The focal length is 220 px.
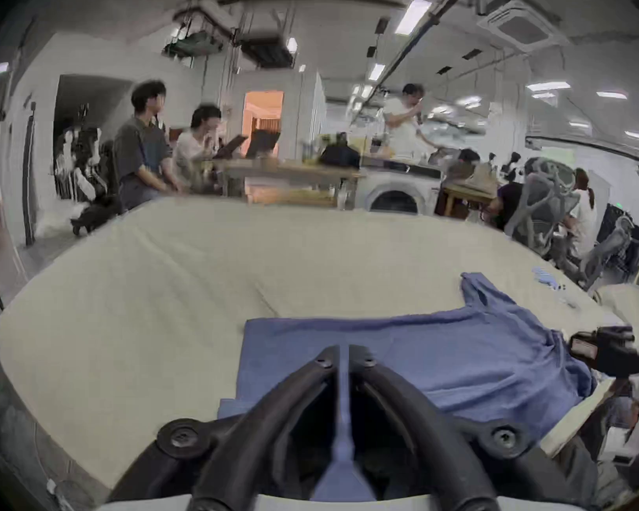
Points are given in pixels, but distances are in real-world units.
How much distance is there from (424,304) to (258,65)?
22.727ft

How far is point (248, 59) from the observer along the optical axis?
4376mm

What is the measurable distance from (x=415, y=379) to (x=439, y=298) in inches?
9.72

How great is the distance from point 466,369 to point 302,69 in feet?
22.40

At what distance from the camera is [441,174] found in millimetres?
1307

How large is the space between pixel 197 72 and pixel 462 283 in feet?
22.53

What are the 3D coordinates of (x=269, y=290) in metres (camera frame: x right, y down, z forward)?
(-0.100, 0.069, 0.433)

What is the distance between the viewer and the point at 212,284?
42.1 centimetres

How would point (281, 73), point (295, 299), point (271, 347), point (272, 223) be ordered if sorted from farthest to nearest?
point (281, 73)
point (272, 223)
point (295, 299)
point (271, 347)

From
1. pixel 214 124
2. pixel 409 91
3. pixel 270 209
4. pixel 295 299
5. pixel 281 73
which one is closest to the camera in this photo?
pixel 295 299

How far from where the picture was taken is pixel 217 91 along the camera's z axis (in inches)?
171.77

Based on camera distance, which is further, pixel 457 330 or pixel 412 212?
pixel 412 212

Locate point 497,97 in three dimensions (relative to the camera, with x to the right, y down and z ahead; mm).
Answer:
(5045, -4606, 3944)

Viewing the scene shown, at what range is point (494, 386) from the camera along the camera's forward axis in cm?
24.0

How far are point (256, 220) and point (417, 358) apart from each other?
676mm

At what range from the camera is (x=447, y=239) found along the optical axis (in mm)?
829

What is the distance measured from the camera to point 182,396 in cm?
21.6

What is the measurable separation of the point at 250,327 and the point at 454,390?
12.78 inches

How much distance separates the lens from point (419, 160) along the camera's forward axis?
1.33 m

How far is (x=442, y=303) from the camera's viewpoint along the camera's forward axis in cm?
44.5

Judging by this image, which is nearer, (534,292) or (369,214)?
(534,292)

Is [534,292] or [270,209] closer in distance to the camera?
[534,292]

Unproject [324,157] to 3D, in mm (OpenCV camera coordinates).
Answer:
(20, -602, 1291)
